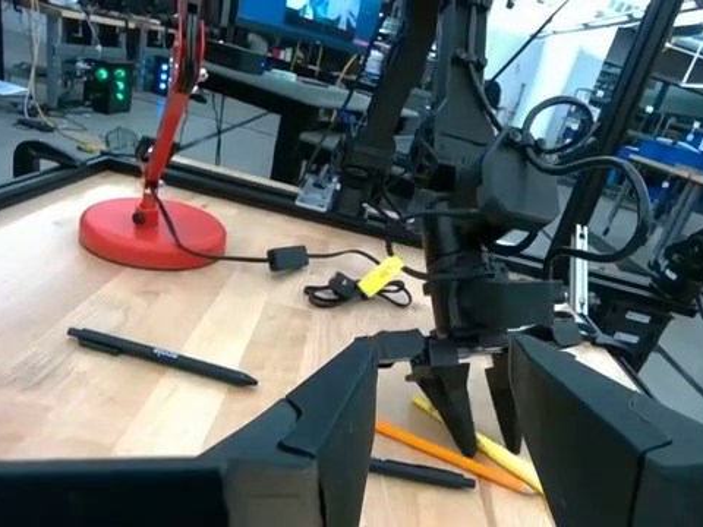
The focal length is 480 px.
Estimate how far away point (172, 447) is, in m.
0.295
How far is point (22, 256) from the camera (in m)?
0.440
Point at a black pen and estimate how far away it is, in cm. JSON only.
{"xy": [95, 341], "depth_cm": 35.7}
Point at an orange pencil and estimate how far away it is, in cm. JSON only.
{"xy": [470, 466], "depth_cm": 34.6}
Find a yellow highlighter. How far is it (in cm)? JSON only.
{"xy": [510, 461], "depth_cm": 35.5}
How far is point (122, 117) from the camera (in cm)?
475.3
